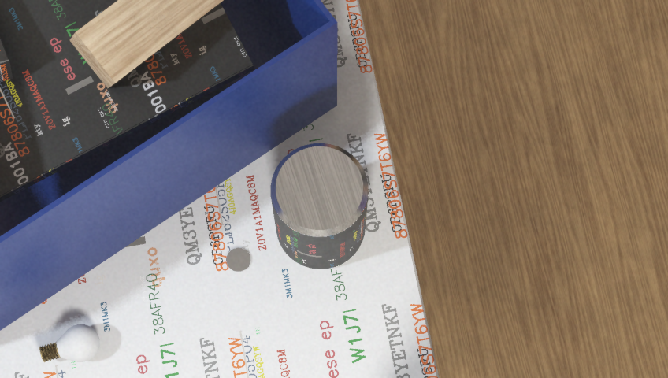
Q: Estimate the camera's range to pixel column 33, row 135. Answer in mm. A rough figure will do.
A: Roughly 997 millimeters.
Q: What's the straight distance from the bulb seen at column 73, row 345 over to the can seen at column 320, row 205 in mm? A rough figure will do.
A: Roughly 229 millimeters.
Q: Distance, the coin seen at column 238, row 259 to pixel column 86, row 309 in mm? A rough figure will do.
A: Roughly 130 millimeters.
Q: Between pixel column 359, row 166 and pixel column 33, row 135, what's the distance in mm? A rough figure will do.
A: Roughly 252 millimeters.
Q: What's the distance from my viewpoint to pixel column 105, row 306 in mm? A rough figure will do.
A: Roughly 1059 millimeters.
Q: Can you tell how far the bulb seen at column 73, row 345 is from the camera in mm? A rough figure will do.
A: Roughly 1019 millimeters.
